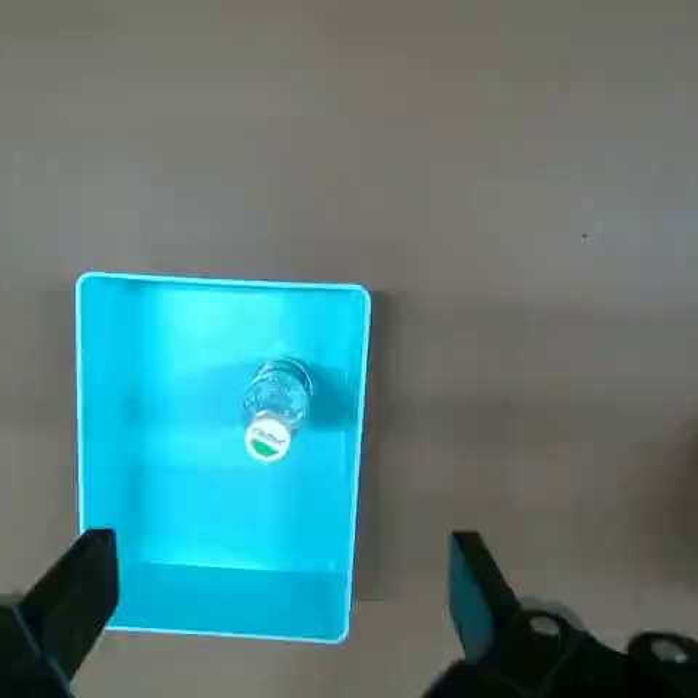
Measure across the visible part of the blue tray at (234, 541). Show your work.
Real size ≈ 33.6 cm
Edge pixels: (206, 633), (224, 282)
Apparent size = √((224 − 206)² + (633 − 282)²) = 351 px
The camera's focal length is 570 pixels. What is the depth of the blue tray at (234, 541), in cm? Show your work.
Distance from the camera = focal length × real size ÷ apparent size = 570 × 33.6 ÷ 351 = 54.6 cm
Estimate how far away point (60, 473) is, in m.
0.590
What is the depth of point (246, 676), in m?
0.624
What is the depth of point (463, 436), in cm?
57.5
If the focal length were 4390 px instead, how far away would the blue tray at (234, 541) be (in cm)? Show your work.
Distance from the camera = focal length × real size ÷ apparent size = 4390 × 33.6 ÷ 351 = 420.2 cm
